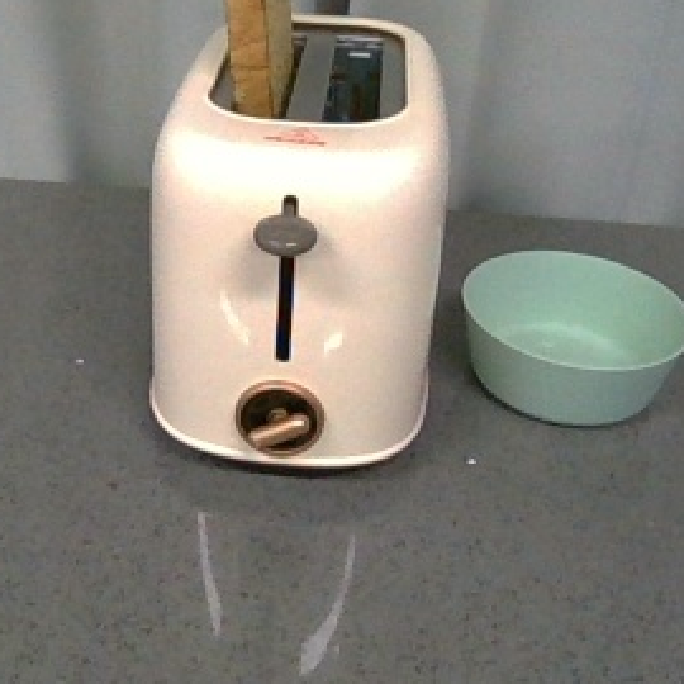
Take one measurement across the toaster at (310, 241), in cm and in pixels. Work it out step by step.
Actual size: about 12.0 cm
Edges: (152, 240), (438, 243)
Apparent size = sqrt((438 - 152)^2 + (243 - 240)^2) = 286 px
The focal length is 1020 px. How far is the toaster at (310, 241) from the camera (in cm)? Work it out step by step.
Distance from the camera = focal length * actual size / apparent size = 1020 * 12.0 / 286 = 42.8 cm
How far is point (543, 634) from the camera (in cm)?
40.4
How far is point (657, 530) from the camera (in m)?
0.458
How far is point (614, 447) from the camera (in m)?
0.510
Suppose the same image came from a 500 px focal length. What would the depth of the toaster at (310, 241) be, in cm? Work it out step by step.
Distance from the camera = focal length * actual size / apparent size = 500 * 12.0 / 286 = 21.0 cm
